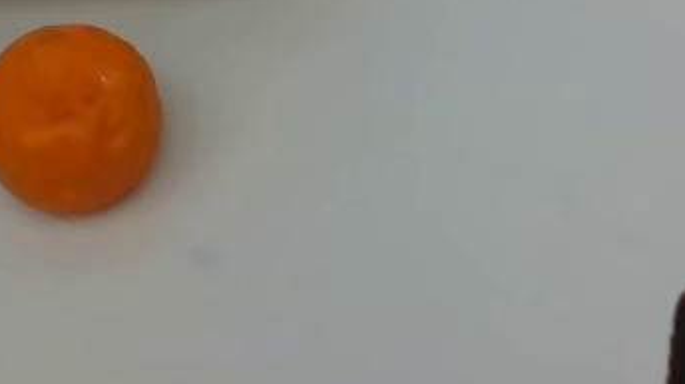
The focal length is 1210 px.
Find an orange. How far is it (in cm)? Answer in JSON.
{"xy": [68, 112], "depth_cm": 44.6}
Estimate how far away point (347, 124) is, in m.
0.488
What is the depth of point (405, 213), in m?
0.456
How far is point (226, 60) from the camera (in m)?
0.519
